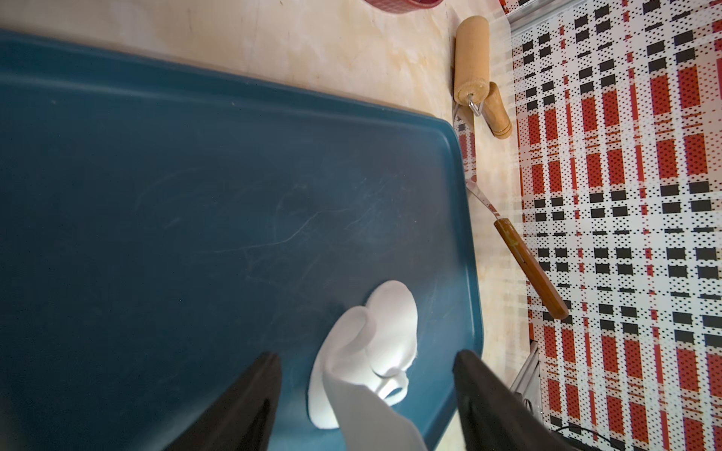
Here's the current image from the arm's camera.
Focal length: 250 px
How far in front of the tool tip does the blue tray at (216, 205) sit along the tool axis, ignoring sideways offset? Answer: Still 3.9 centimeters.
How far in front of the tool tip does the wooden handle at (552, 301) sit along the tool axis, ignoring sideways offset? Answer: Still 13.5 centimeters.
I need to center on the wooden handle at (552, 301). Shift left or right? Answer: From what I can see, right.
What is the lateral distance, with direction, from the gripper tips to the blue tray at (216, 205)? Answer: 6.4 centimeters to the left.
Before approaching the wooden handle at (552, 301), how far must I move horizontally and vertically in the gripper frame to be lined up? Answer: It's 19.3 centimeters to the right and 9.7 centimeters down in the gripper's frame.
